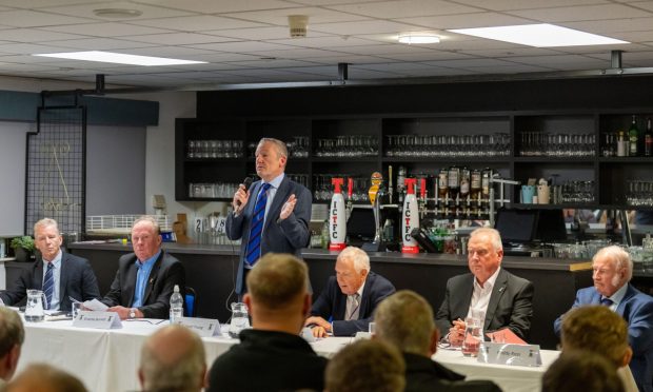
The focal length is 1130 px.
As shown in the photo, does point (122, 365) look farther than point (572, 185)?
No

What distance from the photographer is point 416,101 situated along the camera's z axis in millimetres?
11320

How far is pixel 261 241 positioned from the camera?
6.83 metres

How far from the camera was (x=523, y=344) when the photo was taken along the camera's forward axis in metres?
5.38

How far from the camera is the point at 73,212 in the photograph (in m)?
11.2

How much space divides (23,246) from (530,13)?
5.91m

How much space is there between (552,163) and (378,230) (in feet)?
9.47

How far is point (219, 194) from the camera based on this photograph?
1197 centimetres

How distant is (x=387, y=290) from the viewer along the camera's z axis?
6.33 m

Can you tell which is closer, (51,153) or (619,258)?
(619,258)

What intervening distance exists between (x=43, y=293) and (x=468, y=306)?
8.35ft

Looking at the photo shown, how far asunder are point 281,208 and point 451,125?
4718 millimetres

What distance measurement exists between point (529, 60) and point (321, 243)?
93.3 inches

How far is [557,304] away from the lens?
7.06m

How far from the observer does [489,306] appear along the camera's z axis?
6215 millimetres

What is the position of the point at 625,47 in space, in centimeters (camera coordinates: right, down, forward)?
(212, -105, 802)

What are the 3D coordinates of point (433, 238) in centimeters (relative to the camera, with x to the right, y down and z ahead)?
(81, 32, 849)

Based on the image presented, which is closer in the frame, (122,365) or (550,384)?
(550,384)

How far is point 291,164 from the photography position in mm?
11820

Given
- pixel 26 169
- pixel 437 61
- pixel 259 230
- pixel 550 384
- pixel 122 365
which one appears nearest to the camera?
pixel 550 384

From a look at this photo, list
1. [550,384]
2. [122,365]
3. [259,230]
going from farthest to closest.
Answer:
[259,230] > [122,365] > [550,384]

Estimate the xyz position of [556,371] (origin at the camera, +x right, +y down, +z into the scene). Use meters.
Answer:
(0.52, 0.40, 2.55)

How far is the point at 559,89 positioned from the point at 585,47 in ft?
8.33
